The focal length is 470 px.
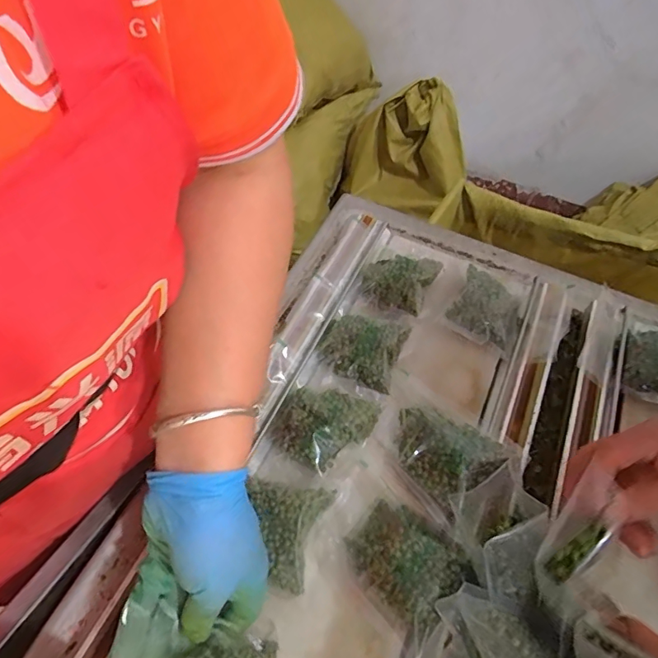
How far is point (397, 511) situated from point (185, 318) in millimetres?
229

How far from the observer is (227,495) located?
0.279 metres

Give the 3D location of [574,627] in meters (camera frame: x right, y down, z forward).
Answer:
(0.157, 0.191, 0.300)

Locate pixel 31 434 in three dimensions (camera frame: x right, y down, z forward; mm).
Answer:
(-143, 51, 225)

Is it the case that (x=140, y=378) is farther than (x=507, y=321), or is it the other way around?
(x=507, y=321)

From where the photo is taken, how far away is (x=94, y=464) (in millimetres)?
341

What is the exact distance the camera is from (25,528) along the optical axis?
1.111ft

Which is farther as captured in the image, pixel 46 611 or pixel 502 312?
pixel 502 312

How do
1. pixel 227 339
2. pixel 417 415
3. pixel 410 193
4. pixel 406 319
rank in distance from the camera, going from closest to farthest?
pixel 227 339 → pixel 417 415 → pixel 406 319 → pixel 410 193

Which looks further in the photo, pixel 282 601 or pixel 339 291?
pixel 339 291

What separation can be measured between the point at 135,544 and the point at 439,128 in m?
1.069

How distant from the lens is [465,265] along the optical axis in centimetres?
53.5

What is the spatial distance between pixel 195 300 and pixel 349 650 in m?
0.277

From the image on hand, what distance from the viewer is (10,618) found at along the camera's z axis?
35.7 cm

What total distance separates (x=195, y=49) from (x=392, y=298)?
0.322 m

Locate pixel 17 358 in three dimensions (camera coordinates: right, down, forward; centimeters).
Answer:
(-11.5, 1.1, 17.2)

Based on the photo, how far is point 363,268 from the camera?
0.523m

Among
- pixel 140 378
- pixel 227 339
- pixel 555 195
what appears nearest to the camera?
pixel 227 339

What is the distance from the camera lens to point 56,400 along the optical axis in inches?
8.36

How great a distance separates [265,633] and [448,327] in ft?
1.045

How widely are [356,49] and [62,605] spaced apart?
1504 mm

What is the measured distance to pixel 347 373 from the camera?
0.450 metres

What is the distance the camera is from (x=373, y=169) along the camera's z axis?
4.068 feet
